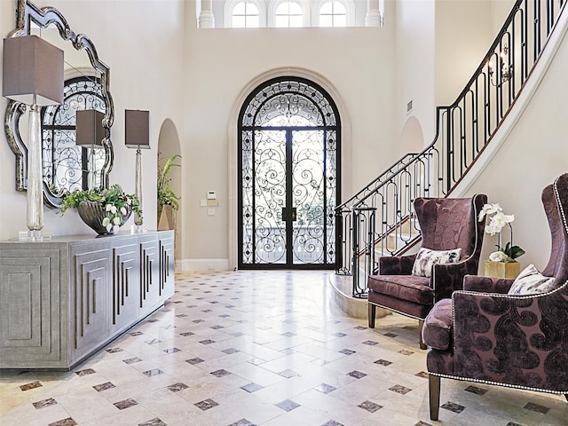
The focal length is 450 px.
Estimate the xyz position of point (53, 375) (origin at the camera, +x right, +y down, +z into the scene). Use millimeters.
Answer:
(-1488, 1052, 2914)

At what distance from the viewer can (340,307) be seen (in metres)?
4.91

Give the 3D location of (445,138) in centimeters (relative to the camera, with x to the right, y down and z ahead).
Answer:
(225, -103, 626)

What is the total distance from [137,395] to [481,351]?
192 centimetres

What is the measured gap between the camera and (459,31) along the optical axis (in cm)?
640

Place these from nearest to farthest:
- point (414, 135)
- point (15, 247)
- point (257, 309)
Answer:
point (15, 247) < point (257, 309) < point (414, 135)

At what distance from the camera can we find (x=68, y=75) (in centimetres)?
409

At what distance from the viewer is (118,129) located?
5.19 m

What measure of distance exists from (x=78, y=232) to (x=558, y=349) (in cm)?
391

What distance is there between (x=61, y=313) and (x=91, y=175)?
1.93m

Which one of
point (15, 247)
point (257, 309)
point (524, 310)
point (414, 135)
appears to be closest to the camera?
point (524, 310)

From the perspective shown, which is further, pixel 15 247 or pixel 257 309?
pixel 257 309

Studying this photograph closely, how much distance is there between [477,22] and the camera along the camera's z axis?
648 centimetres

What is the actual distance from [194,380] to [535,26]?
4080 millimetres

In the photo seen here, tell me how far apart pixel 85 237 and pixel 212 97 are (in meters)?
5.32

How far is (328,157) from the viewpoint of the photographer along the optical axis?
8422 mm

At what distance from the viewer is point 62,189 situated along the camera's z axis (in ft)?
13.0

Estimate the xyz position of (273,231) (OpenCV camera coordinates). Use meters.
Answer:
(-0.19, 0.34, 8.44)

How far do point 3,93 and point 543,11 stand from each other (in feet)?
20.6

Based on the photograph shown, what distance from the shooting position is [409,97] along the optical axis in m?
7.48

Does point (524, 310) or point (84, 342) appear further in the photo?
point (84, 342)

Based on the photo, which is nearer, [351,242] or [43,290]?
[43,290]

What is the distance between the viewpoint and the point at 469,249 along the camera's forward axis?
3762 mm
